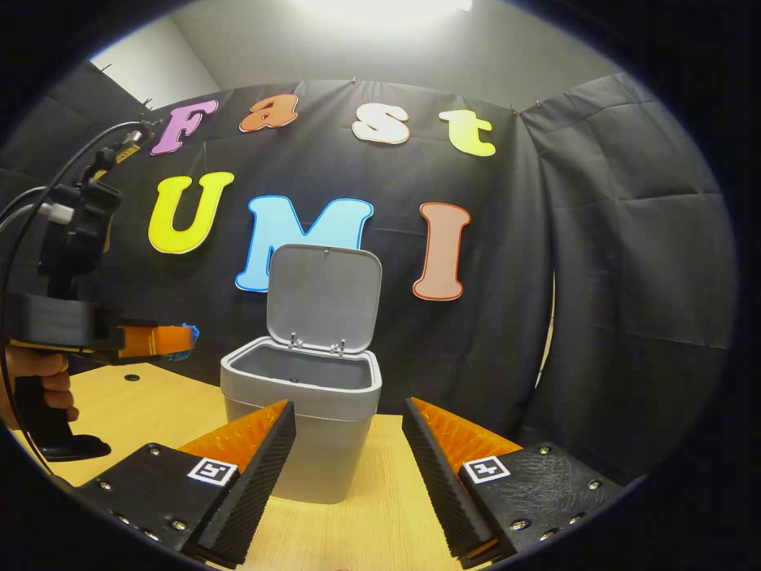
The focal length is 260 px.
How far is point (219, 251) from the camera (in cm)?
63.7
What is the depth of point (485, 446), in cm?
8.0
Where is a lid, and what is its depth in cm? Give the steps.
Location: (325, 278)
Edge pixels: (268, 291), (378, 304)
Size in the image = √((378 − 268)² + (304 − 291)²) = 111 px
Real size ≈ 19.0 cm
Depth = focal length × real size ÷ size in the image = 260 × 19.0 ÷ 111 = 44.5 cm
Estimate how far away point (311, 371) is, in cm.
44.5
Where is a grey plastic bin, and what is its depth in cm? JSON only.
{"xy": [308, 365], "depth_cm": 44.4}
